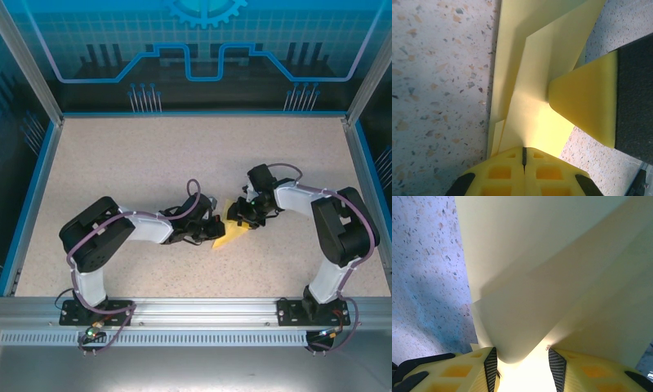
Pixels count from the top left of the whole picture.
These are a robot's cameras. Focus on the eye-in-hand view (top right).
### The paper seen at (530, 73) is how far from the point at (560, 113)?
Roughly 0.026 meters.

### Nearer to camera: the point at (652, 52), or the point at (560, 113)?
The point at (652, 52).

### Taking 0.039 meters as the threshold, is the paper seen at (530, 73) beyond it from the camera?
Yes.

